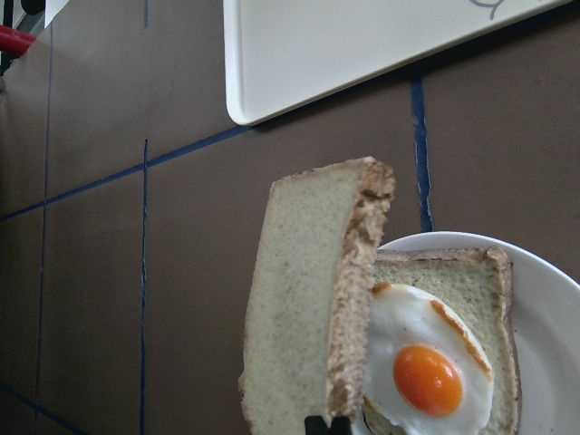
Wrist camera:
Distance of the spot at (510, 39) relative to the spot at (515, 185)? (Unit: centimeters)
9.6
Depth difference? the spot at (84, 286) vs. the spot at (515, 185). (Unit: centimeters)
42.7
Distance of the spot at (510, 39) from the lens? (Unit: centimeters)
27.3
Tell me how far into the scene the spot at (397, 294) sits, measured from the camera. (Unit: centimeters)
24.8
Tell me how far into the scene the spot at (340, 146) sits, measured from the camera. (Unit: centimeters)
36.0
